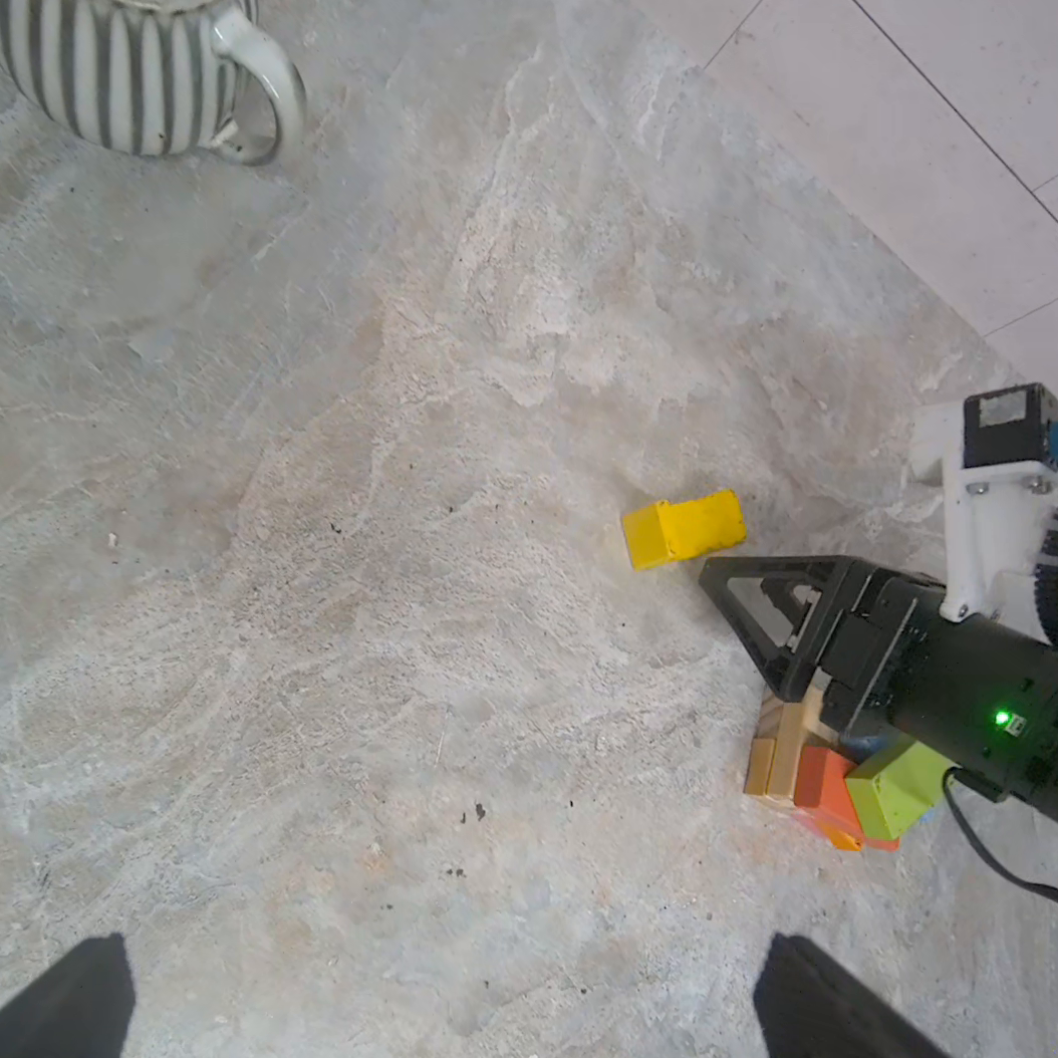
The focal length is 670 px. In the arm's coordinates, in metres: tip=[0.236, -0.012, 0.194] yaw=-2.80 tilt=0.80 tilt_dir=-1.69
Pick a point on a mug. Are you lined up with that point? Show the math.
Mug: pixel (126, 37)
Spot straight below the gripper: (232, 839)
Offset right in the image ≈ -0.063 m
Offset up in the image ≈ 0.254 m
Image right, in the arm's axes = (cos(yaw), sin(yaw)) = (cos(-2.80), sin(-2.80)) = (-0.942, -0.335)
Image up, in the arm's axes = (-sin(yaw), cos(yaw)) = (0.335, -0.942)
Move = offset right · image right + offset up · image up = -0.063 · (-0.942, -0.335) + 0.254 · (0.335, -0.942) = (0.144, -0.218) m
New position = tip + move = (0.236, -0.012) + (0.144, -0.218) = (0.380, -0.230) m
Distance to move = √(0.144² + (-0.218)²) = 0.261 m
Lined up (within 0.02 m)? 0.261 ≥ 0.02, so no
